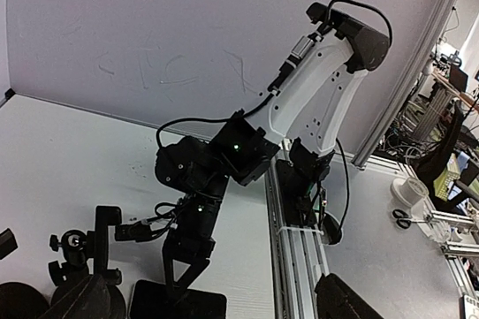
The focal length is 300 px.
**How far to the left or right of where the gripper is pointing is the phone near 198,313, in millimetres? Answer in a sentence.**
The lateral move that lines the hand up with the phone near 198,313 is 20 millimetres to the left.

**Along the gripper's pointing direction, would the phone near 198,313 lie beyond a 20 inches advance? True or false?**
False

